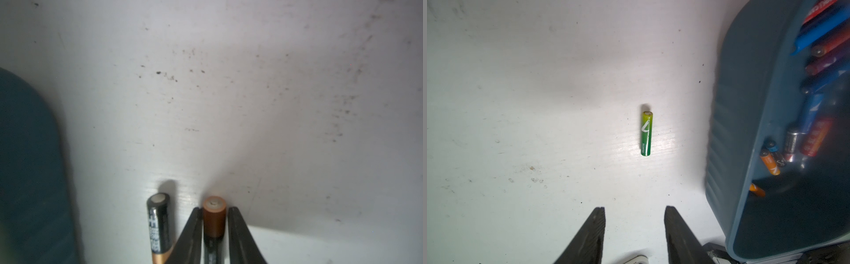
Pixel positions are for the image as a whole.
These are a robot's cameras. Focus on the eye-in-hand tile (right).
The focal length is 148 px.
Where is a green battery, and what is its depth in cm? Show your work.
Pixel: (645, 133)
Opposite edges: (644, 156), (647, 110)
Size in pixels = sqrt((647 - 644)^2 + (156 - 110)^2) = 46 px
Physical size ≈ 4.4 cm
Depth = focal length * physical size / size in pixels = 148 * 4.4 / 46 = 14.2 cm
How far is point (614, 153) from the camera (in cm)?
15.6
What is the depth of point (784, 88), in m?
0.146
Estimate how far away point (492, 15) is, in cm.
9.8
